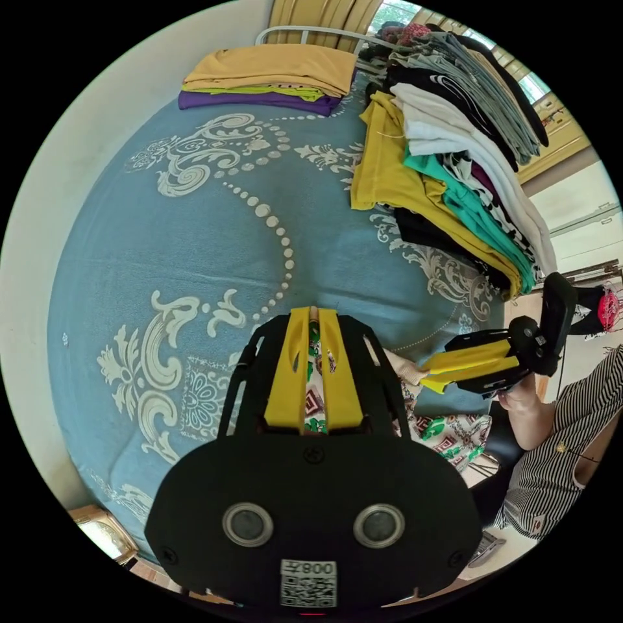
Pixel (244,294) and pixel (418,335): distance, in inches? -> About 9.1 inches.
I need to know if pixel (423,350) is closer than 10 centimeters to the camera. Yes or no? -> no
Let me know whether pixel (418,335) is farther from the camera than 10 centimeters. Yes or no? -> yes
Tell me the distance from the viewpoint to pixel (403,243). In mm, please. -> 234 millimeters, roughly.
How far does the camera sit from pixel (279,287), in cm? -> Approximately 20.4 centimeters.
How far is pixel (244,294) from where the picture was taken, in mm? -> I'd say 197 millimeters.
